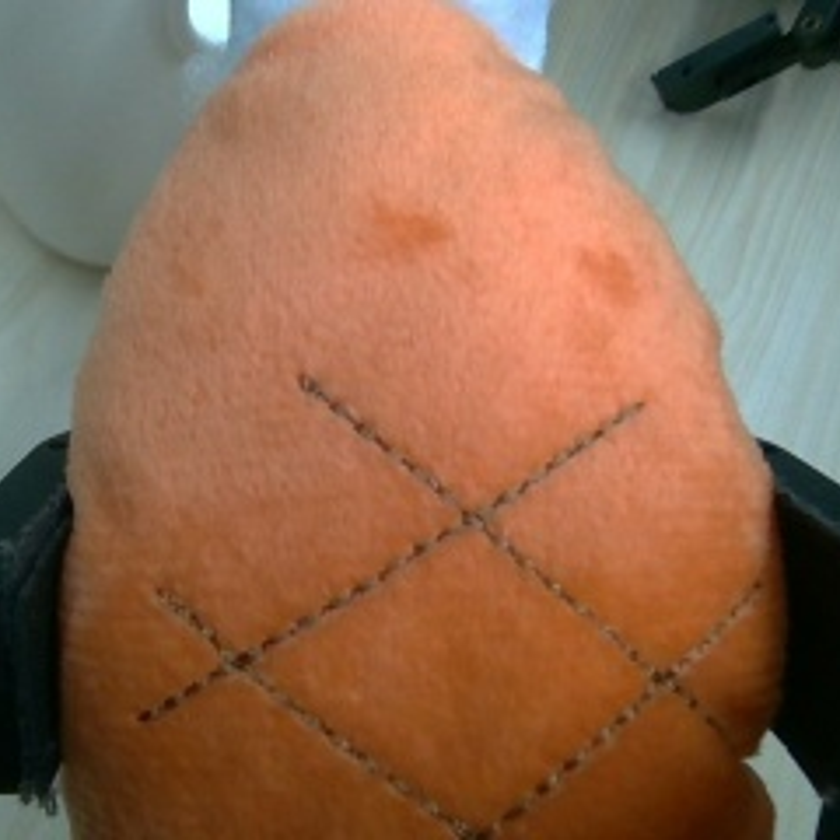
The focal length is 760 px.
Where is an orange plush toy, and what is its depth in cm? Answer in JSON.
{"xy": [421, 621], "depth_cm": 6.5}
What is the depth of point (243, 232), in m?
0.070
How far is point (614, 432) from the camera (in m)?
0.066
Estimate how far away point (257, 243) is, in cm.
7.0
